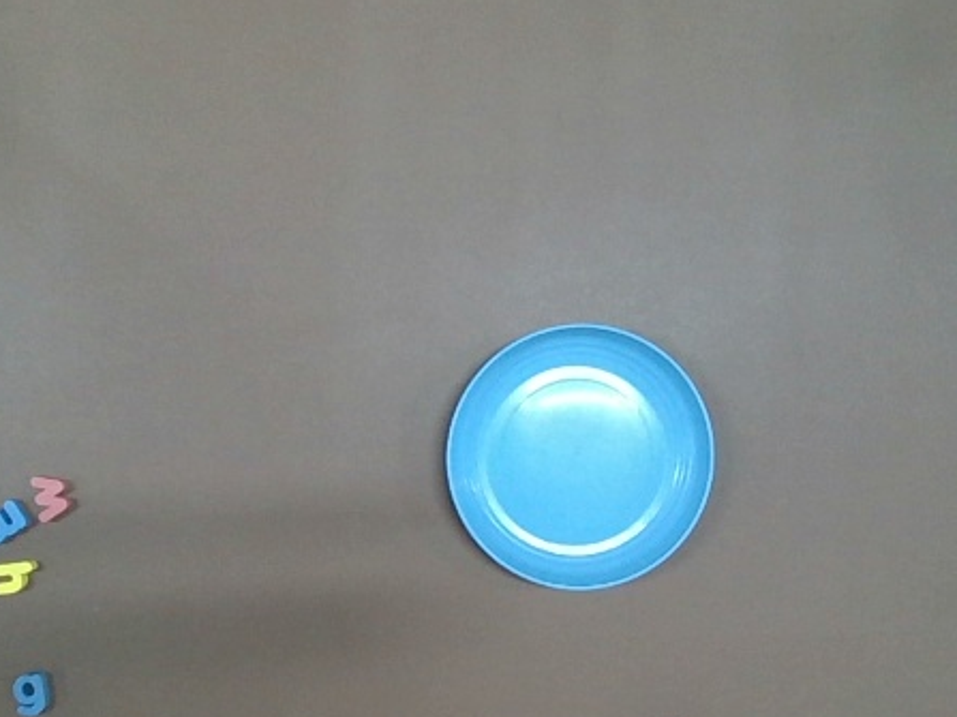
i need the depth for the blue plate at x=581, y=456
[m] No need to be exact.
About 0.63 metres
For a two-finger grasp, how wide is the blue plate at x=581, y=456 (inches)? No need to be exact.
About 8 inches
